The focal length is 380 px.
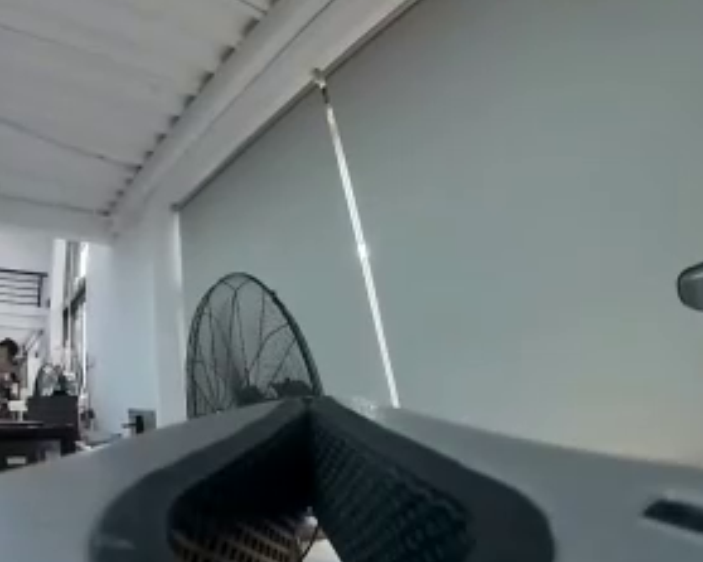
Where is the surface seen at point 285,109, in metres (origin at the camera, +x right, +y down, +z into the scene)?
(-0.359, -0.969, 1.975)

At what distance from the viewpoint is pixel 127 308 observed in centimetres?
293.0

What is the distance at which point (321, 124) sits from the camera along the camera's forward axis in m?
1.795

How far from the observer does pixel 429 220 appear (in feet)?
4.602

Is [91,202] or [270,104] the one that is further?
[91,202]

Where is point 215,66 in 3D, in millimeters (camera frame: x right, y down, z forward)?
(-797, -1269, 1923)

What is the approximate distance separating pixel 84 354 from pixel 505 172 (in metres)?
4.505

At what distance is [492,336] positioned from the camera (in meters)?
1.248

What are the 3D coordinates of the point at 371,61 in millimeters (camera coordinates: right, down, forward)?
(117, -1013, 1585)

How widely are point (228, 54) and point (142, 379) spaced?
7.890ft

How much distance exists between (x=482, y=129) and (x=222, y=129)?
161.5 cm

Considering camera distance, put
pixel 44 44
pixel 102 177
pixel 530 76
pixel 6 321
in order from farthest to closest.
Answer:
pixel 6 321 > pixel 102 177 > pixel 44 44 > pixel 530 76

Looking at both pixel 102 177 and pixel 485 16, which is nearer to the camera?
pixel 485 16

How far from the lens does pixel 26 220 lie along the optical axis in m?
2.664

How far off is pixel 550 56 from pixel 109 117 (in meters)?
2.530

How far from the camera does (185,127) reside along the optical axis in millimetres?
2213

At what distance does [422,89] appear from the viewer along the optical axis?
4.635 ft

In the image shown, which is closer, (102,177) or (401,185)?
(401,185)

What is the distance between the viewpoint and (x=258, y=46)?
168.5 cm

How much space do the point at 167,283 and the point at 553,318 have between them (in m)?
2.527

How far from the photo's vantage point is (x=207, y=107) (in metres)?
2.014

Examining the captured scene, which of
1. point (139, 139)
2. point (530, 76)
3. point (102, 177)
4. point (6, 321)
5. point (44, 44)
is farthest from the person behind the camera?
point (6, 321)

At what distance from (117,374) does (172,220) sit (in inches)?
59.97
